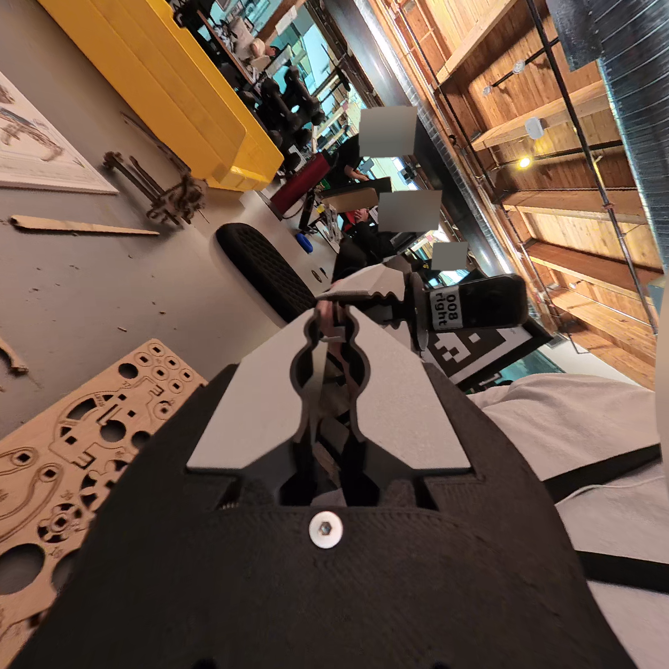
Prompt: Depth to the surface at [137, 83], please.
Response: 0.35 m, roughly.

Prompt: Depth to the sheet @ [72, 434], please.
Response: 0.12 m, roughly.

Prompt: Depth to the surface at [623, 228], please.
Response: 3.50 m, roughly.

Prompt: Depth to the surface at [467, 471], please.
Response: 0.06 m, roughly.

